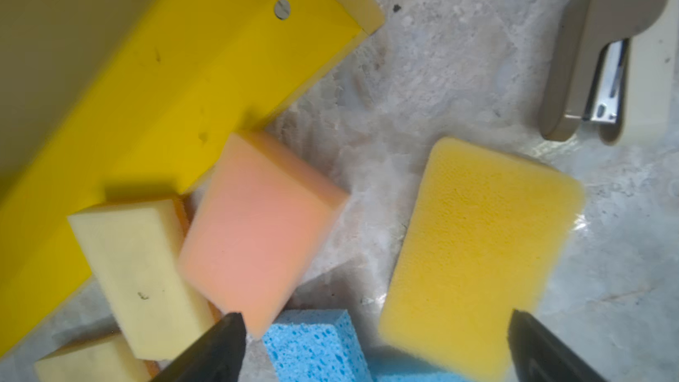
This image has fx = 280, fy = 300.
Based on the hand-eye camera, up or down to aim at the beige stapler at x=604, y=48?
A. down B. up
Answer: B
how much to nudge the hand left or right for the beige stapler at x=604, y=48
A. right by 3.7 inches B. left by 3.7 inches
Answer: A
